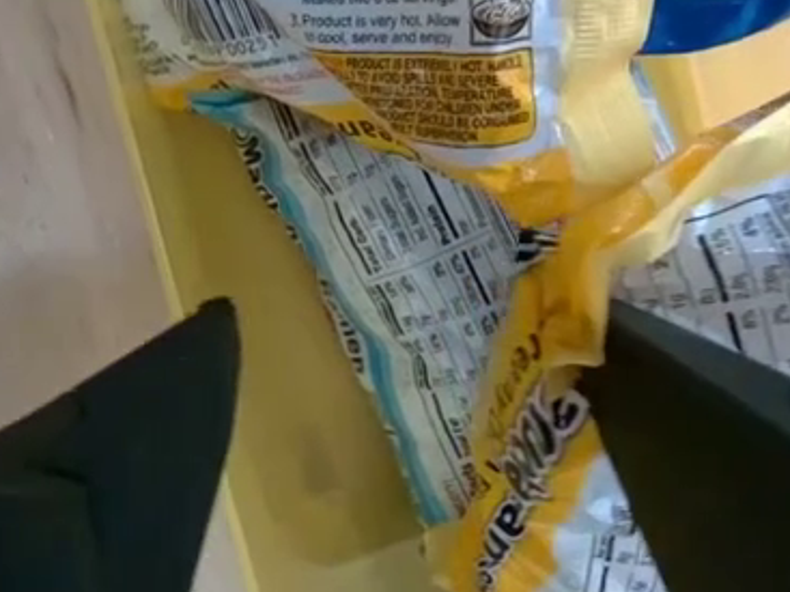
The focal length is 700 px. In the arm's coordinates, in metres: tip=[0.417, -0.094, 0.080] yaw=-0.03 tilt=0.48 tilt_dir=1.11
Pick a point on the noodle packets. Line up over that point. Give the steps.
Noodle packets: at (386, 50)
Where the gripper would land: (358, 314)
Error right in the picture ≈ -0.008 m (measured parallel to the ground, though from here the point appears right of the landing spot)
Error up in the picture ≈ 0.042 m
Picture right, in the arm's axes = (cos(yaw), sin(yaw)) = (cos(-0.03), sin(-0.03)) = (1.000, -0.030)
Picture up, in the arm's axes = (-sin(yaw), cos(yaw)) = (0.030, 1.000)
Move = error right * picture right + error up * picture up = -0.008 * (1.000, -0.030) + 0.042 * (0.030, 1.000) = (-0.007, 0.042) m
New position = tip + move = (0.417, -0.094) + (-0.007, 0.042) = (0.410, -0.052) m
Length of the move = sqrt((-0.007)^2 + 0.042^2) = 0.043 m
Lined up to begin with (within 0.02 m)? 0.043 >= 0.02, so no
